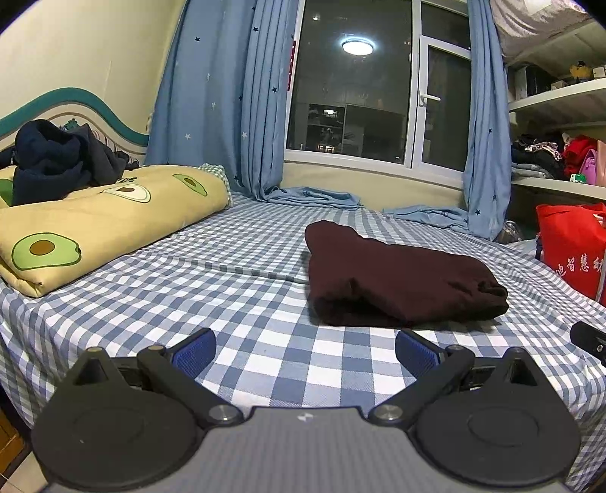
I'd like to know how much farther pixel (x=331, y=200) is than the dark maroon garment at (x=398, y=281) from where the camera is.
44.1 inches
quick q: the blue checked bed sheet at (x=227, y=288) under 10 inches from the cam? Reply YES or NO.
NO
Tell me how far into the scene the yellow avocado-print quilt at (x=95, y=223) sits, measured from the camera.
16.9 inches
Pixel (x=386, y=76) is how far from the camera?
59.3 inches
